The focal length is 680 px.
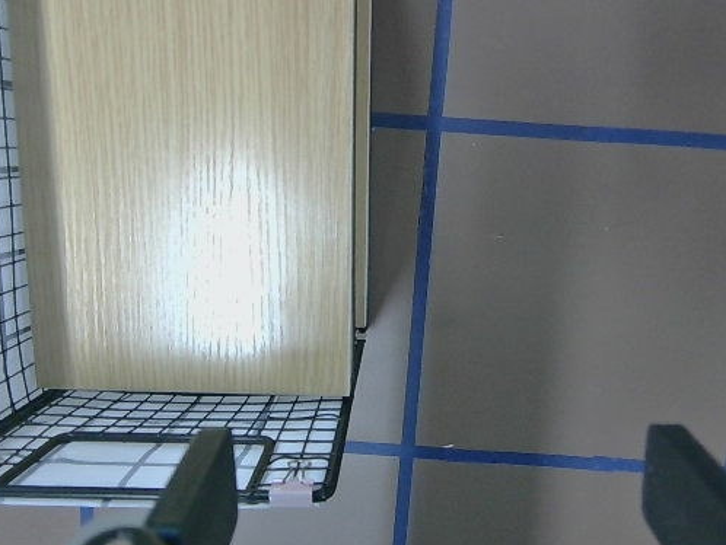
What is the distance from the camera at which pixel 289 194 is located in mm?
413

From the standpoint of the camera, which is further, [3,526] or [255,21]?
[3,526]

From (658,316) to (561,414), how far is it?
0.10 meters

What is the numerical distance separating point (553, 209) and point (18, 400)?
37.3cm

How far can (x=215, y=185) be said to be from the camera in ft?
1.34

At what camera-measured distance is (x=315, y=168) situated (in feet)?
1.35

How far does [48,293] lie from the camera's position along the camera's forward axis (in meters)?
0.43

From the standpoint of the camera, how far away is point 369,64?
0.43 meters

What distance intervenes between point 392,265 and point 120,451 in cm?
20.7

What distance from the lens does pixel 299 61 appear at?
400 mm

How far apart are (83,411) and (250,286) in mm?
131

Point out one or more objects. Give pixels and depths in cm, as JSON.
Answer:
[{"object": "wooden board", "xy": [190, 165], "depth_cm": 40.8}]

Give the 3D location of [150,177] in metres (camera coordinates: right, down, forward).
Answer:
(-0.126, -0.057, 0.411)

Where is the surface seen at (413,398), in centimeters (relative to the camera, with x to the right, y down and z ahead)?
(3.6, 9.1, 49.3)

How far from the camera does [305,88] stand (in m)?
0.40

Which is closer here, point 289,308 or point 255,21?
point 255,21

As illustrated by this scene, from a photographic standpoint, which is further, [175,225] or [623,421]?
[623,421]

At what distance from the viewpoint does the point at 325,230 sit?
419 mm
